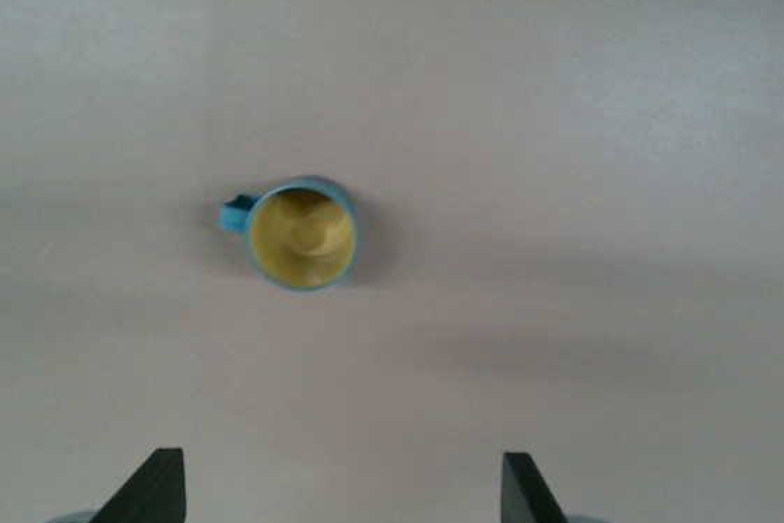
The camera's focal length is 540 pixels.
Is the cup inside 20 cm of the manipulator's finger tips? No
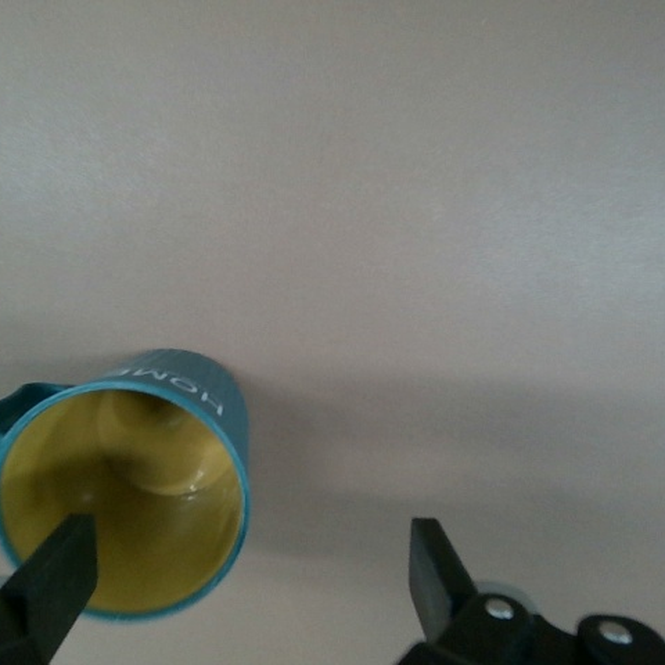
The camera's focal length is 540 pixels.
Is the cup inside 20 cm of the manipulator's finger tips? Yes
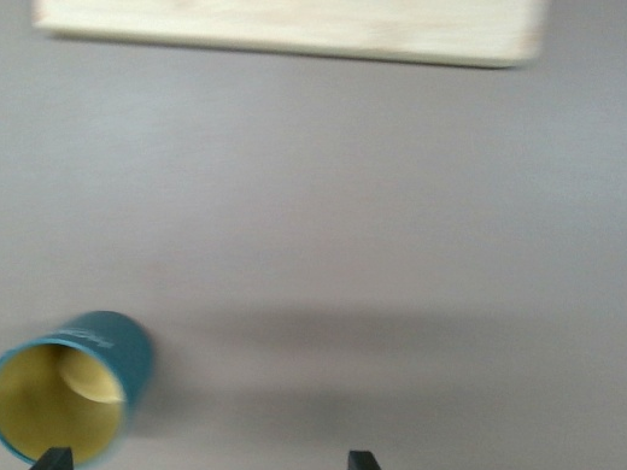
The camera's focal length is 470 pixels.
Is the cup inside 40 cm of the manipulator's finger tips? Yes
